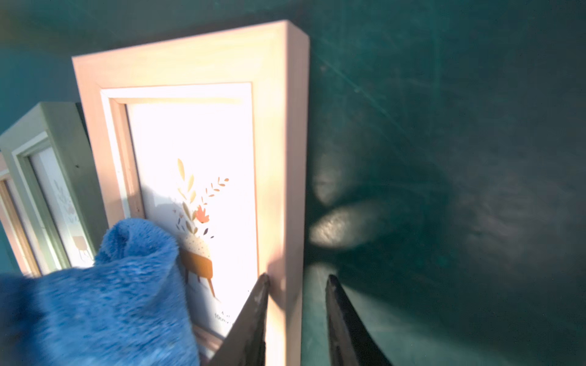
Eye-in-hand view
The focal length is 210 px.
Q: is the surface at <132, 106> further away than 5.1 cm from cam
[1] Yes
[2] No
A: 1
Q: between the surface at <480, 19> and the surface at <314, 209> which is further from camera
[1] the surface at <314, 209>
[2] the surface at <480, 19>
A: 1
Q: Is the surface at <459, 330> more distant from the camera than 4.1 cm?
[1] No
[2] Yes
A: 2
